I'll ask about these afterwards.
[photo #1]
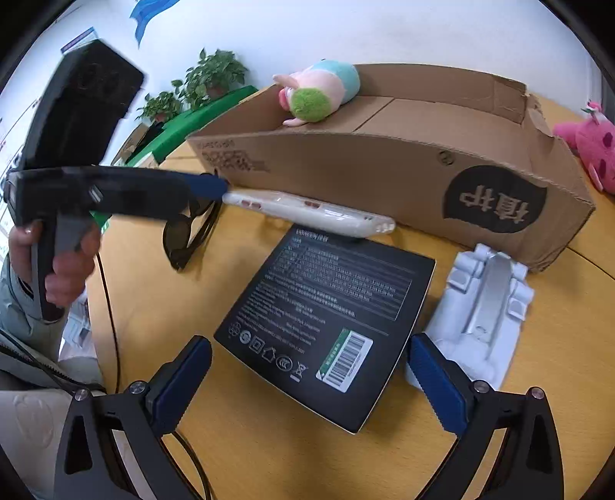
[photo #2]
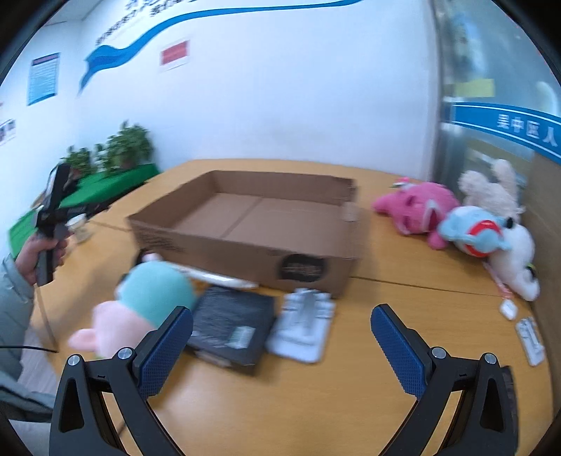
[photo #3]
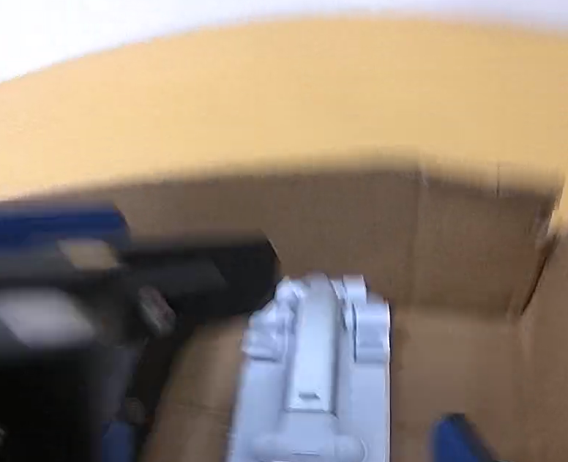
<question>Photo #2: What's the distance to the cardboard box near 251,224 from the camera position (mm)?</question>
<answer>485 mm</answer>
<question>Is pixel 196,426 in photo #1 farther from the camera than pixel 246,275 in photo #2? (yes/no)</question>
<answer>No</answer>
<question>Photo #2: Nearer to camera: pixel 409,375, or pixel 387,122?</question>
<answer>Pixel 409,375</answer>
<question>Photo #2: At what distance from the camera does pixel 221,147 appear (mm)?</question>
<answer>1014 mm</answer>
